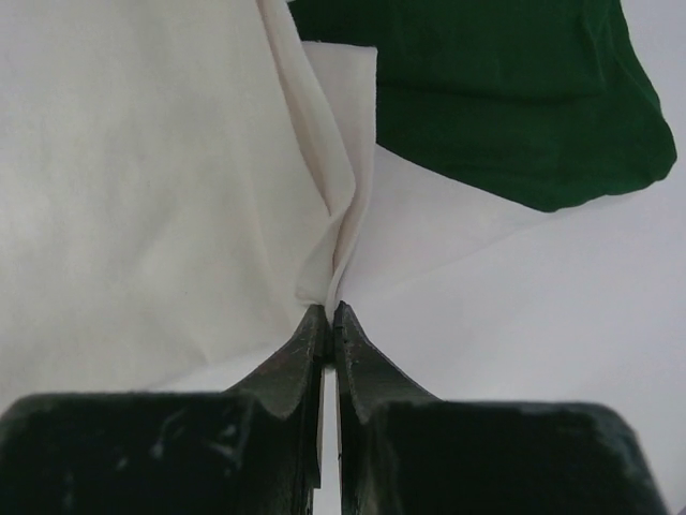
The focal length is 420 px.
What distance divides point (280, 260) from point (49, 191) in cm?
9.3

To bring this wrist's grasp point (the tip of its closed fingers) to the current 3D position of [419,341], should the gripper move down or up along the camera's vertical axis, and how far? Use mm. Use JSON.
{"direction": "down", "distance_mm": 28}

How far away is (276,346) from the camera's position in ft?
0.66

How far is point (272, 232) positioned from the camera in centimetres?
18.5

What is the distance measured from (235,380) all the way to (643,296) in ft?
1.08

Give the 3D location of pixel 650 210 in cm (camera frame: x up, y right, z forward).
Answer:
(3.9, 24.1, 32.6)

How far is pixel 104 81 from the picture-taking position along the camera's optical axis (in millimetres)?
158

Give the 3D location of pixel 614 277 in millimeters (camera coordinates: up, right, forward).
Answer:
(-12, 209, 319)

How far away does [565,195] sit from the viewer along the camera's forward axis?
0.896ft

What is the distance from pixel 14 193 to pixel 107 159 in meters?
0.04

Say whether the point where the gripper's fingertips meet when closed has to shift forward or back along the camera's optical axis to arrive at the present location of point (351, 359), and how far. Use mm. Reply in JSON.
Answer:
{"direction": "back", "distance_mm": 52}

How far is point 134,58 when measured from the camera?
160 millimetres

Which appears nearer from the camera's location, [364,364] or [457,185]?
[364,364]

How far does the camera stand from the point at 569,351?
1.020ft

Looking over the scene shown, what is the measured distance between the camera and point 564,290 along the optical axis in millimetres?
297

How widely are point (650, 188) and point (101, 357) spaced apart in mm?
382

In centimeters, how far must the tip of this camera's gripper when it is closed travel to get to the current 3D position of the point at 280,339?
6.0

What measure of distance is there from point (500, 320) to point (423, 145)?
0.417 ft

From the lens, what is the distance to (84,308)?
0.17 m

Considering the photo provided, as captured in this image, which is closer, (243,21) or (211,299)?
(243,21)

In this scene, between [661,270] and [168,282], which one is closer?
[168,282]

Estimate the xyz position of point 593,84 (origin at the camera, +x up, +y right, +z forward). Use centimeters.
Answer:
(10.8, 15.3, 25.4)

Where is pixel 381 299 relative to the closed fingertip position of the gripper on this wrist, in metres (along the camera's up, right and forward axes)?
(-0.001, 0.025, 0.084)

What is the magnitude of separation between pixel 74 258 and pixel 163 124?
64 mm

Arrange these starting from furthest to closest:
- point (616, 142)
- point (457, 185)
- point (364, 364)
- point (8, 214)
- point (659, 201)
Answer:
point (659, 201)
point (616, 142)
point (457, 185)
point (8, 214)
point (364, 364)

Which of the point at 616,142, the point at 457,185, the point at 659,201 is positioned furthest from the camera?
the point at 659,201

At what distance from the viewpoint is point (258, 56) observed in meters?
0.16
